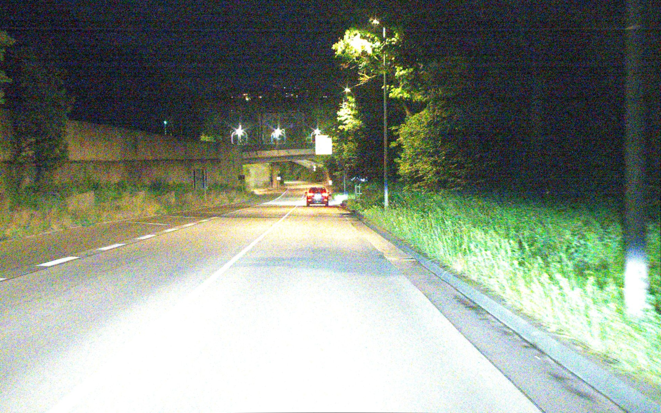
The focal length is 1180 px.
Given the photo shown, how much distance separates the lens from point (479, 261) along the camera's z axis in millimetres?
17317

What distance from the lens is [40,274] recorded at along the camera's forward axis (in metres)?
19.8

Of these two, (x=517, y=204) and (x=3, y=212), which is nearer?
(x=517, y=204)

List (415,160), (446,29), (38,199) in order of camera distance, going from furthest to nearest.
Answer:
(415,160) > (38,199) > (446,29)

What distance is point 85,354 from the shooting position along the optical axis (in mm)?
10680

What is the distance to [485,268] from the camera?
16.9 metres

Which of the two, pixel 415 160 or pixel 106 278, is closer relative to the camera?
pixel 106 278

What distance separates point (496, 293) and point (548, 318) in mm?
3524

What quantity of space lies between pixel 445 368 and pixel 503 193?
21314 mm

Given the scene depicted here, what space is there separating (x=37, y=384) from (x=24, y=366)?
0.99 metres

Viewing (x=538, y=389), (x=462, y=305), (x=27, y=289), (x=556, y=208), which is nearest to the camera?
(x=538, y=389)

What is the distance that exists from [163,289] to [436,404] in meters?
9.60

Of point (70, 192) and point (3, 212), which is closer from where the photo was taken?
point (3, 212)

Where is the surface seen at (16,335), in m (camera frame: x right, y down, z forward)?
(-3.18, 1.35, 12.01)

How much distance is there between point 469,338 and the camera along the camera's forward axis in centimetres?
1214

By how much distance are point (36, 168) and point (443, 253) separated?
28.4 meters

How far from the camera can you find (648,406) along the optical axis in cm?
755

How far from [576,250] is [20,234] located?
1975 centimetres

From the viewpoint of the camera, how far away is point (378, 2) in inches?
1259

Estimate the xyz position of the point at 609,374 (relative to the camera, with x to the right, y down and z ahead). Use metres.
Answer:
(2.07, 1.26, 8.69)

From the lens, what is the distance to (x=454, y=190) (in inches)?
1328

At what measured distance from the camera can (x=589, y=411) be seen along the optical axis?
26.9ft

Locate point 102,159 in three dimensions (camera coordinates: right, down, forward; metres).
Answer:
(-11.97, -2.26, 62.42)
